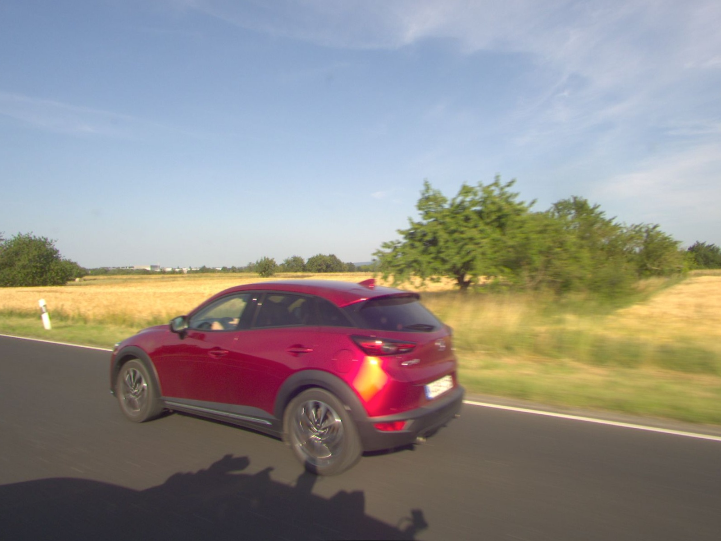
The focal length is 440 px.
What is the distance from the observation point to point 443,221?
18.8 metres

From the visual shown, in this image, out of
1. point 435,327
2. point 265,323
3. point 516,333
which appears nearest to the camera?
point 435,327

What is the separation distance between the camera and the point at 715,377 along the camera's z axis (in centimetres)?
701

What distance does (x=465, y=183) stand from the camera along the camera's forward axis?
20.0 m

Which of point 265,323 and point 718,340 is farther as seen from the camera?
point 718,340

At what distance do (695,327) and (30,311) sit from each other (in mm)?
25519

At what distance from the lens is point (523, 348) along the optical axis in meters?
8.98

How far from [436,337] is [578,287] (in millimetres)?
14853

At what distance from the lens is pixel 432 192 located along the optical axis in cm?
1959

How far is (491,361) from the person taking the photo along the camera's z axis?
8.52 meters

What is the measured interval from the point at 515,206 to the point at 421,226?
161 inches

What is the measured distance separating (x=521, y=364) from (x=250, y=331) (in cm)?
591

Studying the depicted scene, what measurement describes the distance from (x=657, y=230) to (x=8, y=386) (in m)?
41.7

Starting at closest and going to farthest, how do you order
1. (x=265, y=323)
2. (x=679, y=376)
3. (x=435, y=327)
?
(x=435, y=327) → (x=265, y=323) → (x=679, y=376)

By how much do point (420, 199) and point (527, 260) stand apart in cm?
605

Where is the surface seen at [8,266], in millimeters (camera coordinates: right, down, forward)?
(-49743, -577, 63558)

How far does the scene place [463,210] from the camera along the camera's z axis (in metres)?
19.4

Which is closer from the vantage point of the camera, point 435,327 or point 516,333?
point 435,327

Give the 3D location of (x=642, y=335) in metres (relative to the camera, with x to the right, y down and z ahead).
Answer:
(5.93, 1.32, 9.17)

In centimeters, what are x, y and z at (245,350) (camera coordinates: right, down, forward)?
(-102, 69, 394)

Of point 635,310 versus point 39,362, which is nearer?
point 39,362

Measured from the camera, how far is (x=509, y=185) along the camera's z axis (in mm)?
17942

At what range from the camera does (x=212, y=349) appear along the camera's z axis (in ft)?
13.6
